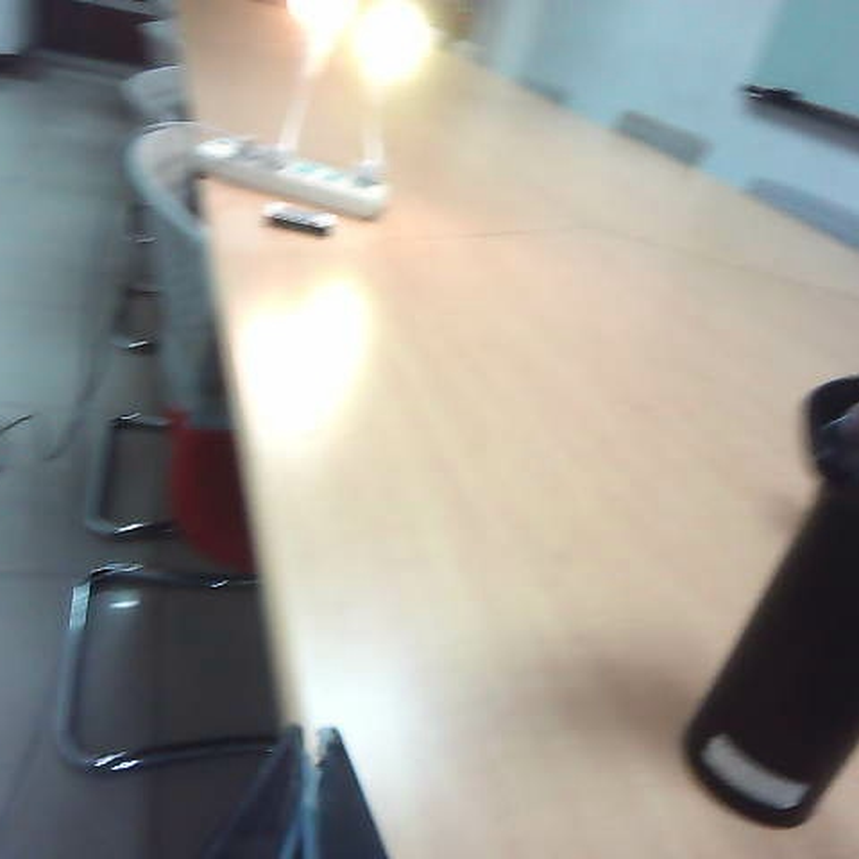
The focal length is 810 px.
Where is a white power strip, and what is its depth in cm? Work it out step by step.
Pixel: (251, 165)
Edge pixels: (193, 149), (386, 204)
Span in pixels = sqrt((386 - 193)^2 + (204 - 149)^2) = 201 px
Real span ≈ 28.7 cm
Distance from the camera = focal length * real span / span in pixels = 810 * 28.7 / 201 = 115.7 cm
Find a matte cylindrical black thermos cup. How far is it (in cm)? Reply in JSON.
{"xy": [850, 607], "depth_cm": 31.6}
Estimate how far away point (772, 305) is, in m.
1.223
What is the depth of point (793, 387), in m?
0.917
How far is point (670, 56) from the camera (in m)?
4.175
